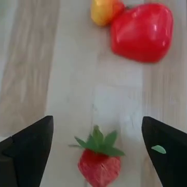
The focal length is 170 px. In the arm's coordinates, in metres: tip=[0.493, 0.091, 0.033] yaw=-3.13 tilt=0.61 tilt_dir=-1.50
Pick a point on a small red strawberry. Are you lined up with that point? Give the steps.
Small red strawberry: pixel (97, 161)
Spot straight below the gripper: (96, 126)
Gap right in the image ≈ 0.001 m
Gap up in the image ≈ -0.025 m
Image right, in the arm's axes = (cos(yaw), sin(yaw)) = (cos(-3.13), sin(-3.13)) = (-1.000, -0.012)
Image up, in the arm's axes = (-sin(yaw), cos(yaw)) = (0.012, -1.000)
Move = gap right · image right + gap up · image up = 0.001 · (-1.000, -0.012) + (-0.025) · (0.012, -1.000) = (-0.001, 0.025) m
Goal = tip + move = (0.493, 0.091) + (-0.001, 0.025) = (0.492, 0.116) m
Length of the move = √((-0.001)² + 0.025²) = 0.025 m
Lined up (within 0.02 m)? 0.025 ≥ 0.02, so no
